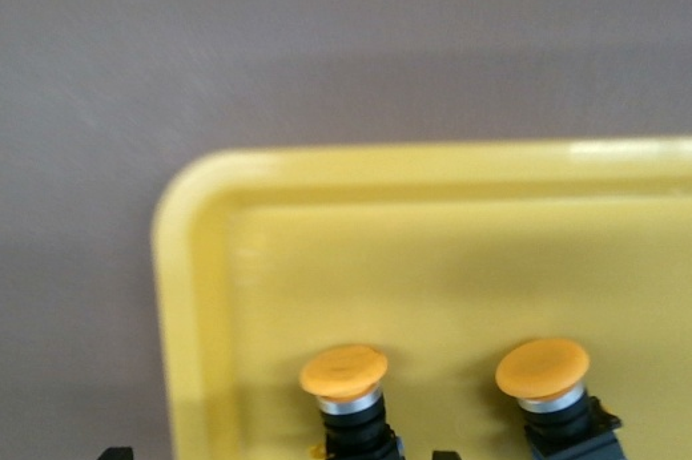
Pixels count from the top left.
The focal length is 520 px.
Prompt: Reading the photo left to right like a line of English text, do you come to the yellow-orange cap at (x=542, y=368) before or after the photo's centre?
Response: after

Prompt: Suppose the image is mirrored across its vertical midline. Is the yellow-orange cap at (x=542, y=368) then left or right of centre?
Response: left

